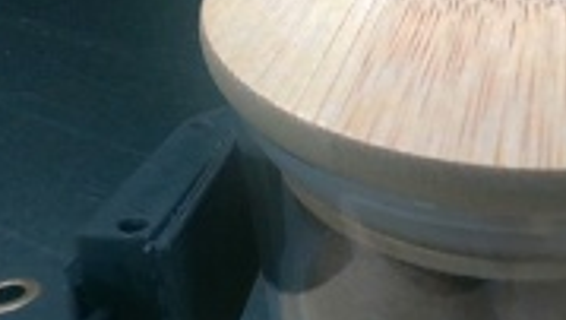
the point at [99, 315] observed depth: 7.3 cm
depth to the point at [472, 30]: 6.0 cm
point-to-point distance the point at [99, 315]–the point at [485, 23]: 4.7 cm
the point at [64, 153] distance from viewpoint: 23.4 cm
